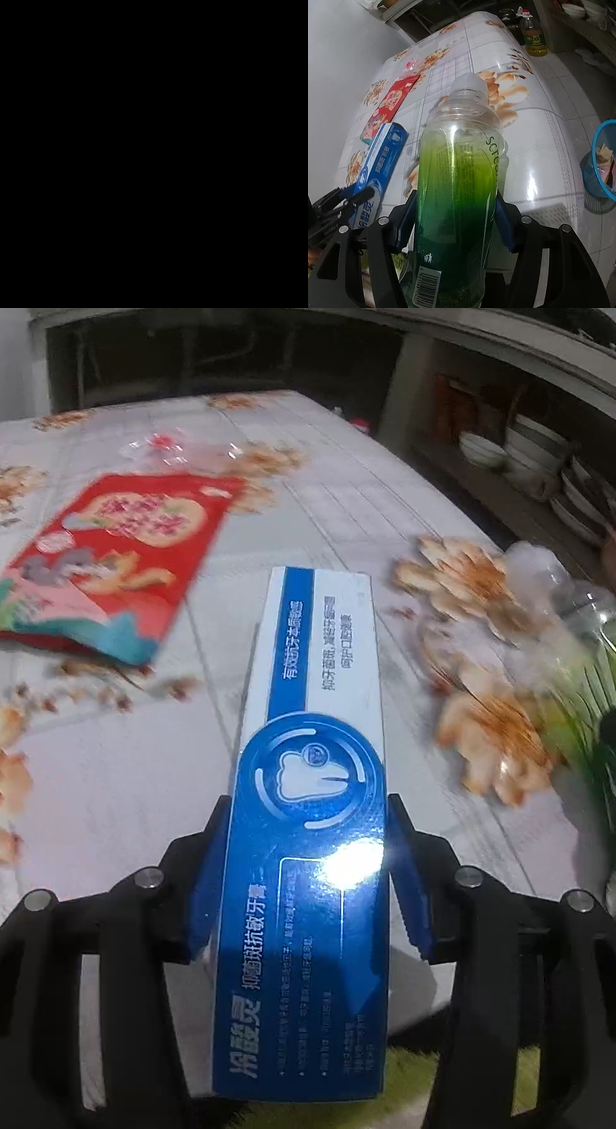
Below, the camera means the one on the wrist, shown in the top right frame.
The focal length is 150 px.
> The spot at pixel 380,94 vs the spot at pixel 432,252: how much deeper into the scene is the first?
about 344 mm
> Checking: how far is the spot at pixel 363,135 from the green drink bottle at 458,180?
about 335 mm
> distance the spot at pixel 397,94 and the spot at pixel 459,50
about 181 mm
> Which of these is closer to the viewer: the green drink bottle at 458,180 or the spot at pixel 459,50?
the green drink bottle at 458,180
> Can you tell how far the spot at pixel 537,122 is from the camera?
about 136 mm
